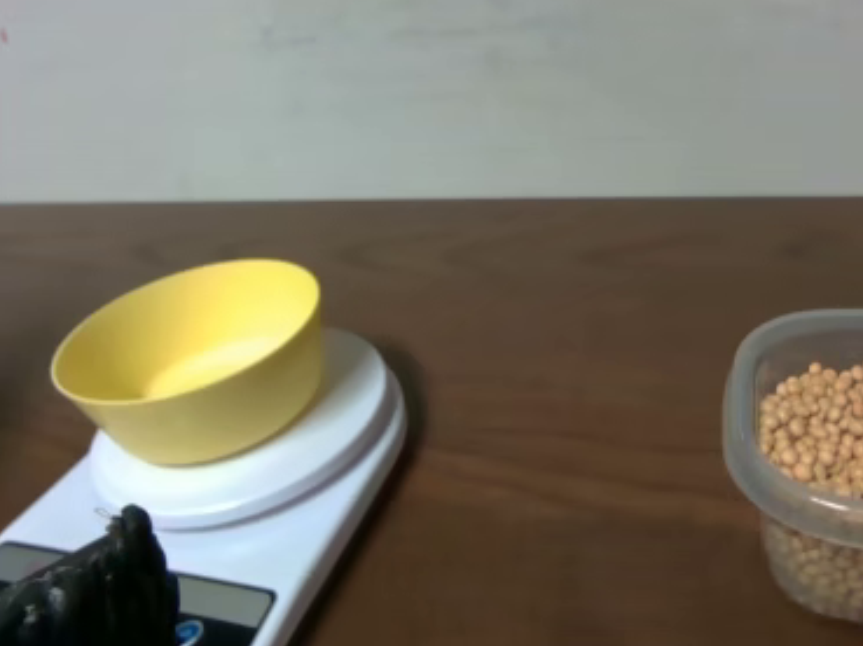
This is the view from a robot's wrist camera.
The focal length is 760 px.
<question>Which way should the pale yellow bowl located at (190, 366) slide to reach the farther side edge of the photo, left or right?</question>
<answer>right</answer>
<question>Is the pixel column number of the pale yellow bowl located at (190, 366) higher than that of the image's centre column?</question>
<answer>no</answer>
